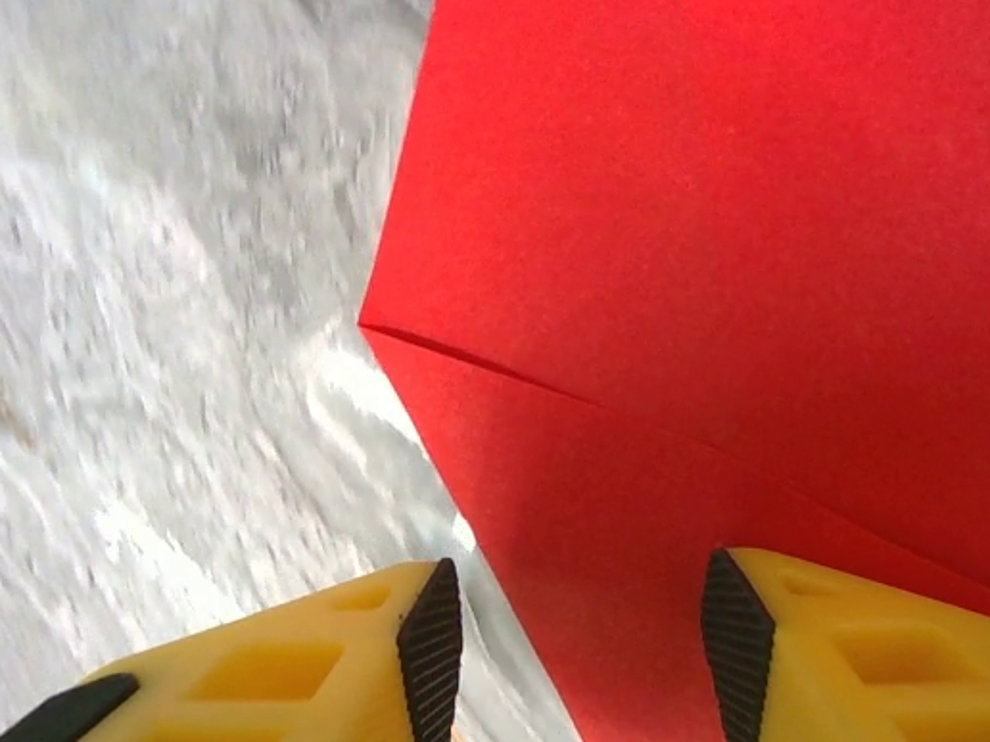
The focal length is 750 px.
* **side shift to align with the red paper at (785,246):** right by 2 cm
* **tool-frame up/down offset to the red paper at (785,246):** up by 4 cm
